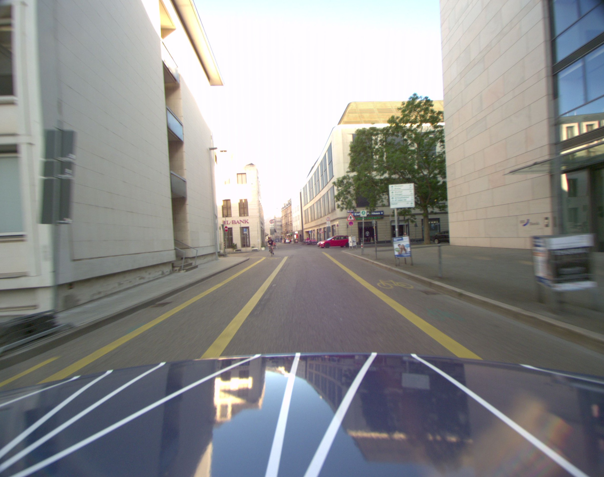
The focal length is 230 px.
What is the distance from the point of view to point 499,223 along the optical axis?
41.5ft

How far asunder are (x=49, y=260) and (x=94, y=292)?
65.1 inches

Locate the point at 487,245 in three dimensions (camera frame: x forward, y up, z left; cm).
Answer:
(1354, -41, -1092)

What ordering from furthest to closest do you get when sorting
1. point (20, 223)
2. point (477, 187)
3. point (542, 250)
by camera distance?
point (477, 187) → point (20, 223) → point (542, 250)

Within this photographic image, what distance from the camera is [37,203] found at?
4.94m

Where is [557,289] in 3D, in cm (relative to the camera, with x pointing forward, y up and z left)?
(366, -81, -407)

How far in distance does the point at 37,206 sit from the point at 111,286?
3017 mm

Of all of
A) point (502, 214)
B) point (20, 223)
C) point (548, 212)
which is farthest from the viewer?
point (502, 214)

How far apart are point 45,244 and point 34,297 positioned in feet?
4.20

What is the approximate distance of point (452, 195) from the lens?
53.6 ft

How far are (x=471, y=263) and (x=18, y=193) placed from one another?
14.6 meters

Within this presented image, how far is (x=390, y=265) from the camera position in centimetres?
1090

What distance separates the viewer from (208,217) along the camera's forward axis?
16.4 meters

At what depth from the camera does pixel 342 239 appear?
2817cm

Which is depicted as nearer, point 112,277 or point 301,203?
point 112,277

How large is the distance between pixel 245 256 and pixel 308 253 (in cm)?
671

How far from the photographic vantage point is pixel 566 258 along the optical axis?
11.9 feet

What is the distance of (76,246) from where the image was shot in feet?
18.9

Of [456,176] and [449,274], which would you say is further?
[456,176]

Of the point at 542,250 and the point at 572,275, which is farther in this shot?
the point at 542,250

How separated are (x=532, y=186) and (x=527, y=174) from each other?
2.20ft

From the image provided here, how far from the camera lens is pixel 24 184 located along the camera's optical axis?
16.1ft

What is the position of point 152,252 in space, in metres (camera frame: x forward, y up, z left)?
(9.12, -0.56, 6.15)
